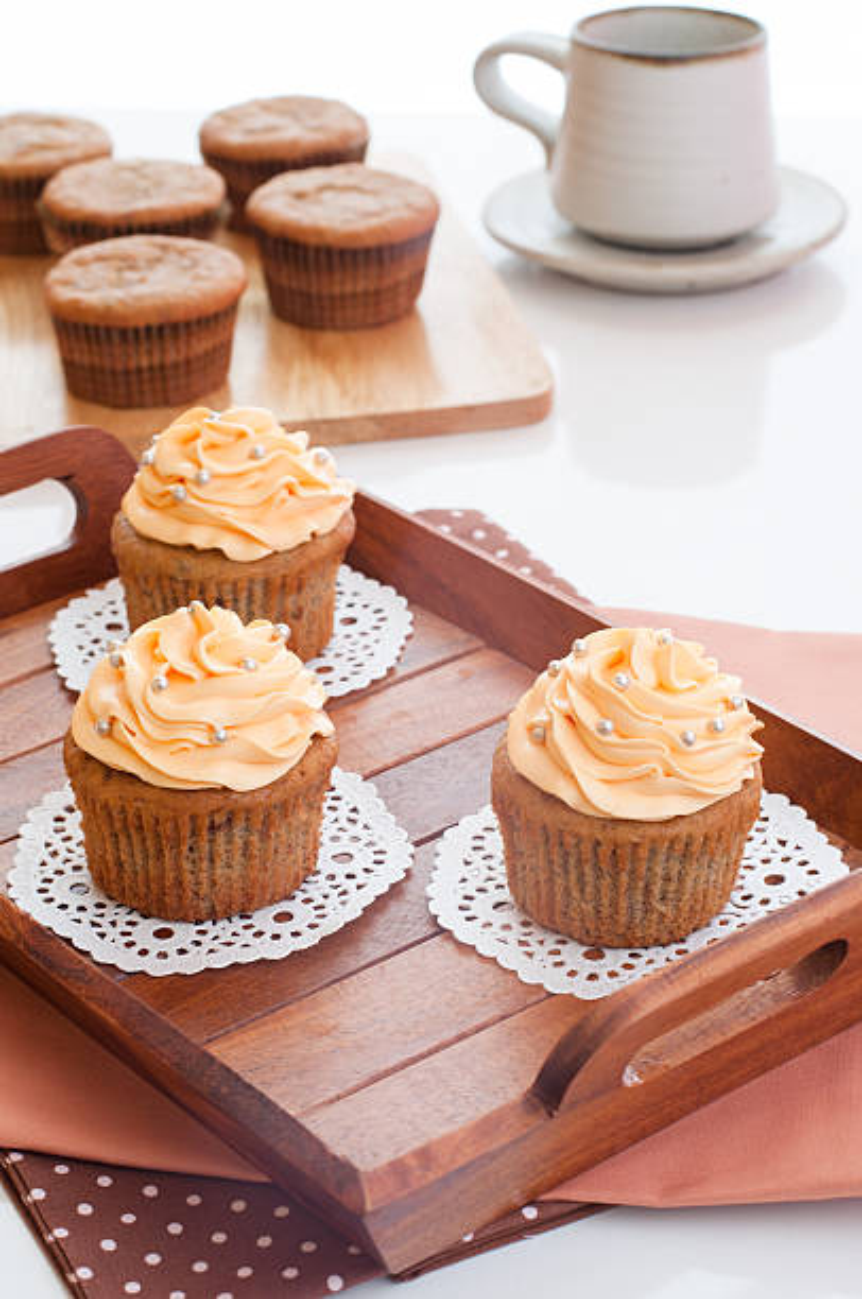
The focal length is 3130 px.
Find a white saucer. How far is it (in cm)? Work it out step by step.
Pixel: (665, 270)
Edge pixels: (487, 228), (831, 236)
Span in the image = √((831 - 487)² + (236 - 228)²) = 344 px
Actual span ≈ 14.0 cm
Distance = focal length × actual span / span in the image = 3130 × 14.0 / 344 = 127.4 cm
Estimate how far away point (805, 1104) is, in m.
0.797
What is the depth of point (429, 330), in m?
1.247
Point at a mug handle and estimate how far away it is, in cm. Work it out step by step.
Pixel: (506, 94)
Edge pixels: (516, 32), (548, 162)
Span in the image = √((548 - 516)² + (162 - 32)²) = 134 px
Actual span ≈ 5.5 cm
Distance = focal length × actual span / span in the image = 3130 × 5.5 / 134 = 128.5 cm
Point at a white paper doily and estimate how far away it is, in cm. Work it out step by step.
Pixel: (610, 968)
Edge pixels: (440, 922), (843, 871)
Span in the image = √((843 - 440)² + (922 - 871)²) = 406 px
Actual span ≈ 11.1 cm
Distance = focal length × actual span / span in the image = 3130 × 11.1 / 406 = 85.6 cm
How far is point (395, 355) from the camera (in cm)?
122.1
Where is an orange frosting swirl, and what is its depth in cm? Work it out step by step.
Pixel: (200, 703)
Edge pixels: (75, 705), (323, 699)
Span in the image = √((323 - 75)² + (705 - 699)²) = 248 px
Actual span ≈ 6.7 cm
Distance = focal length × actual span / span in the image = 3130 × 6.7 / 248 = 84.6 cm
